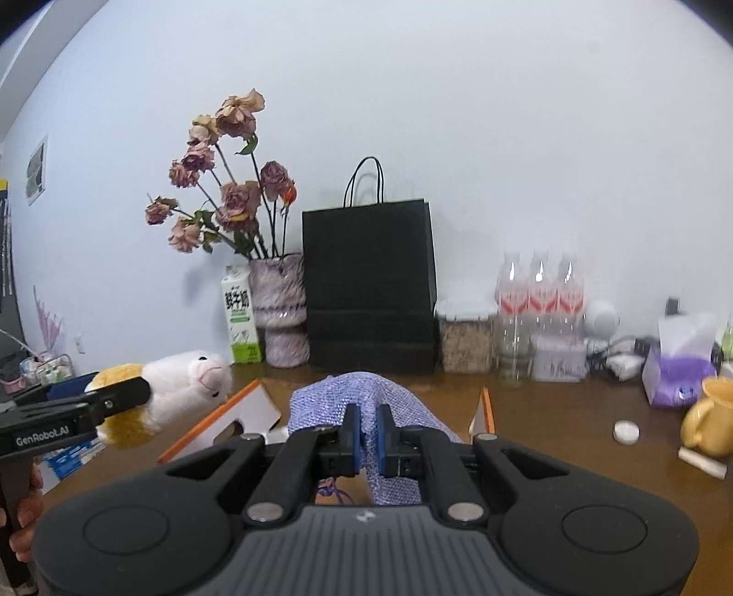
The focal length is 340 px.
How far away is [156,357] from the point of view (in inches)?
40.84

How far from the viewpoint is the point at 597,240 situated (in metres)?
0.574

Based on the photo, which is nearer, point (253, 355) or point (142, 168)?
point (253, 355)

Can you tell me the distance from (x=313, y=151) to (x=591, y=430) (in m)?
0.766

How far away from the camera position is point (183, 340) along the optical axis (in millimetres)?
968

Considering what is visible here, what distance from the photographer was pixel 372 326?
0.652 m

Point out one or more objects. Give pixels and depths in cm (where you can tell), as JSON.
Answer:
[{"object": "purple knit cloth", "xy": [330, 398]}, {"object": "bench", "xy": [550, 413], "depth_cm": 45.6}]

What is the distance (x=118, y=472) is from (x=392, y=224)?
61.0 centimetres

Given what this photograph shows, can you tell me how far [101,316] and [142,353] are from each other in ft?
1.026

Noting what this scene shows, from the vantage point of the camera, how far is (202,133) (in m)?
0.515

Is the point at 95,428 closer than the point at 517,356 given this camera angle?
Yes

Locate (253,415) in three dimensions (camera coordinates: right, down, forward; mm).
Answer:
(-161, 117, 453)

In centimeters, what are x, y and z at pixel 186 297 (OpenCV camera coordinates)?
(-54.2, -10.2, 91.7)

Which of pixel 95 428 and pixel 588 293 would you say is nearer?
pixel 95 428

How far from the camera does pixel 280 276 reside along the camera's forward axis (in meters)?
0.674

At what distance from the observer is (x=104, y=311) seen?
1.082 m

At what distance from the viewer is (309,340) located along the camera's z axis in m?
0.700

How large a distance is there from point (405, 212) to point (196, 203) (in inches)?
24.23
